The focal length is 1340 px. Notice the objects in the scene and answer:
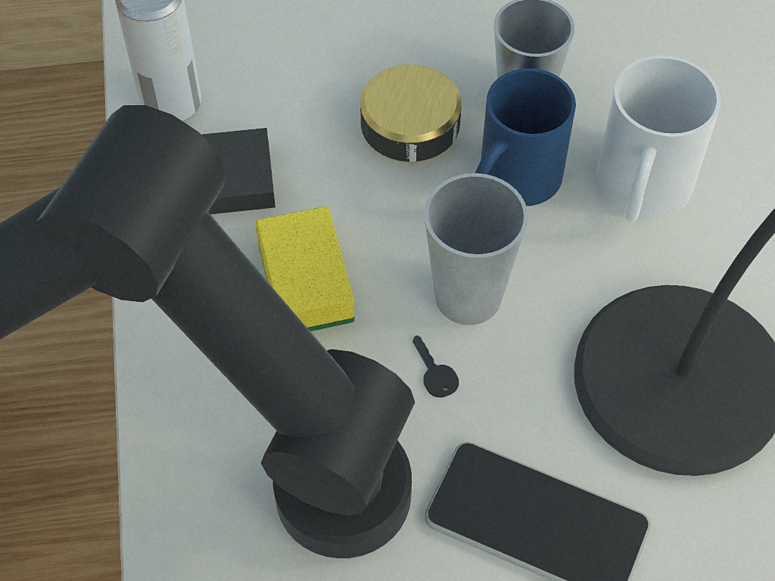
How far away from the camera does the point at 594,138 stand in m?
1.141

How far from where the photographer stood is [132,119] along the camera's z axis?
28.68 inches

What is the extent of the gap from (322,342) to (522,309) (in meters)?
0.159

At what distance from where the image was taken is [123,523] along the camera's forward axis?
37.58 inches

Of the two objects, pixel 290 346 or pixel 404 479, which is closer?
pixel 290 346

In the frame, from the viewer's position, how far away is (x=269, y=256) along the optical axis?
1.035 meters

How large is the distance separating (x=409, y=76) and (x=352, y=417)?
1.283 ft

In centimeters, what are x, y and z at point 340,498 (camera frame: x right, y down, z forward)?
(-3.0, 13.4, 85.9)

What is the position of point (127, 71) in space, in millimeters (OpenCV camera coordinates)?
(-230, -194, 1182)

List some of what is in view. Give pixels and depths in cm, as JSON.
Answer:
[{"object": "cup", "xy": [473, 229], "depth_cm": 102.7}, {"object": "key", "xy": [436, 373], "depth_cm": 101.6}]

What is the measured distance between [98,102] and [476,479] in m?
1.492

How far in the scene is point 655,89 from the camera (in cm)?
107.8

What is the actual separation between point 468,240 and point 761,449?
26.9 cm

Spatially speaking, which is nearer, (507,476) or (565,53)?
(507,476)

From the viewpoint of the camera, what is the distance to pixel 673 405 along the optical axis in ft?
3.229

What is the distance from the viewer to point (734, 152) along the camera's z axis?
1.133 m

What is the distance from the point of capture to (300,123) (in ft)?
3.774

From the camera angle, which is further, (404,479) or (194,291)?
(404,479)
